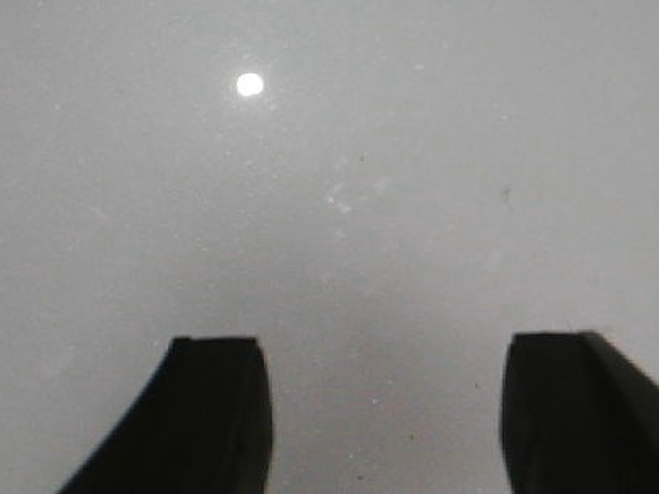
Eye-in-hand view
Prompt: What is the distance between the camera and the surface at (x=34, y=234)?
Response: It's roughly 307 millimeters from the lens.

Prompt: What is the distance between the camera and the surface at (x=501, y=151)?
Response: It's roughly 308 millimeters from the lens.

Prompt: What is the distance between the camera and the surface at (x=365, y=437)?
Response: It's roughly 274 millimeters from the lens.

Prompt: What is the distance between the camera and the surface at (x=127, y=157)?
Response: It's roughly 317 millimeters from the lens.

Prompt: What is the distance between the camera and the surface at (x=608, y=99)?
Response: It's roughly 313 millimeters from the lens.

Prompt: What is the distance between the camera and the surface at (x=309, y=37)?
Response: It's roughly 332 millimeters from the lens.

